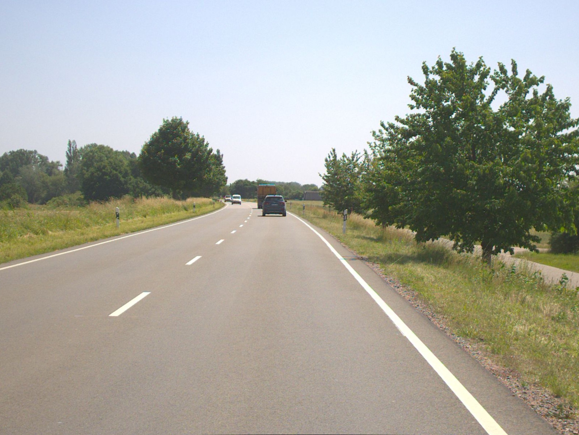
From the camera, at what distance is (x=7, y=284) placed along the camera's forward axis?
20501 millimetres

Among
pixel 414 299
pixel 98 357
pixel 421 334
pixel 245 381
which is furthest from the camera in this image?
pixel 414 299

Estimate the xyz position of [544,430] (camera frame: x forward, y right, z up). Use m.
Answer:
(8.04, 1.66, -1.37)

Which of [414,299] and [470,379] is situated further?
[414,299]

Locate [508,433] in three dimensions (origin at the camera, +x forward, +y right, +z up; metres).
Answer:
(7.99, 1.41, -1.38)

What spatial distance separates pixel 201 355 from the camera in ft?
38.8

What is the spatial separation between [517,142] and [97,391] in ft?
78.3

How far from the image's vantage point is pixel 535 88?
3108 centimetres

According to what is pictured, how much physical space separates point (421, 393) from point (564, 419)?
4.71 feet

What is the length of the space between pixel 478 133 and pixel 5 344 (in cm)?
2129

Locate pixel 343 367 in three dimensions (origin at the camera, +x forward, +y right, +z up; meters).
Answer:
(11.08, 0.49, -1.33)

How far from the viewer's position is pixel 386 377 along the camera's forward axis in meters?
10.6

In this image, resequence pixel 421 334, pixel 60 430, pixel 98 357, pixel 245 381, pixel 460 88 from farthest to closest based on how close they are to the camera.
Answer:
pixel 460 88 → pixel 421 334 → pixel 98 357 → pixel 245 381 → pixel 60 430

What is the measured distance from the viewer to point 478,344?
42.9 ft

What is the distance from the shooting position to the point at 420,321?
1512 centimetres

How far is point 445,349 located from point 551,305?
20.4 ft

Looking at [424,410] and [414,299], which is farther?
[414,299]

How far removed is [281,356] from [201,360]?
88 cm

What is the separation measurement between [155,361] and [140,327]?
2.91 meters

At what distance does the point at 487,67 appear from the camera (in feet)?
105

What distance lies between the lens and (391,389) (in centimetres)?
977

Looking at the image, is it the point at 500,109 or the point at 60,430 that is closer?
the point at 60,430

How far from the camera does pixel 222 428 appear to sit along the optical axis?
8.16 metres
